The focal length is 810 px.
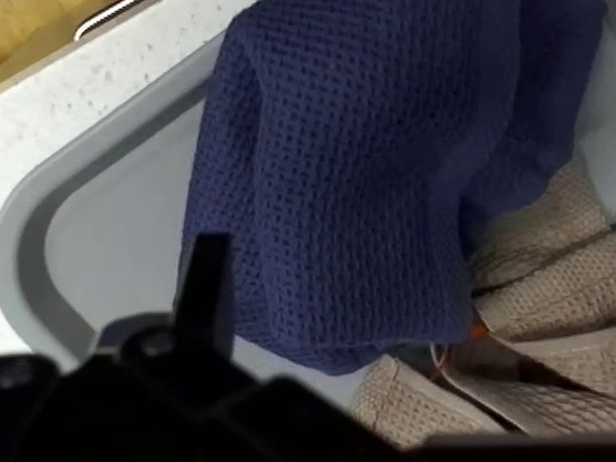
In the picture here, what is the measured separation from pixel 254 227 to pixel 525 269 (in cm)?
13.5

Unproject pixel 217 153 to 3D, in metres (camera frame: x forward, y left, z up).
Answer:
(0.305, 0.034, 0.030)

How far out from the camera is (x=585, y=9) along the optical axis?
13.12 inches

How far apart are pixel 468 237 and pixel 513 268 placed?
0.035 meters

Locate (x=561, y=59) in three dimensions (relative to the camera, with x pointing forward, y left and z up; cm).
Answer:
(33.0, -10.4, 7.1)

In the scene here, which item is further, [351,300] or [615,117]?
[615,117]

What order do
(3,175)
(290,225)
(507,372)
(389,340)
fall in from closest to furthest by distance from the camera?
(290,225), (389,340), (3,175), (507,372)

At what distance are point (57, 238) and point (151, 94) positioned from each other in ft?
0.262

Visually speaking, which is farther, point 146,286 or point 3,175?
point 146,286

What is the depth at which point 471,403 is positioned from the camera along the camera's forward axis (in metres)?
0.363

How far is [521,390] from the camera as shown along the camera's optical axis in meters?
0.349

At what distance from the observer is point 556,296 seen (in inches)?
14.08

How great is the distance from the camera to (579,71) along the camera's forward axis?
338 mm

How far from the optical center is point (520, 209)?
0.343 metres

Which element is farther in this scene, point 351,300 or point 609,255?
point 609,255

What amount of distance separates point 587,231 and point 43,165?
9.57 inches

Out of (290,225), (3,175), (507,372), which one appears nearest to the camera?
(290,225)

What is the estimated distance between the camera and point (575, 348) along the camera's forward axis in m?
0.347

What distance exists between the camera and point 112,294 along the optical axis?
365mm

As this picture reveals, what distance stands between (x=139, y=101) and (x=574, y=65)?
0.591 ft

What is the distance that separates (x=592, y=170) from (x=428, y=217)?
0.106 meters

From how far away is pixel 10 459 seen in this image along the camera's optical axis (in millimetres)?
92

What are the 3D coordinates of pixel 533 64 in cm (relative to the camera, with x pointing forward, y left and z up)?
(32.2, -9.0, 6.7)
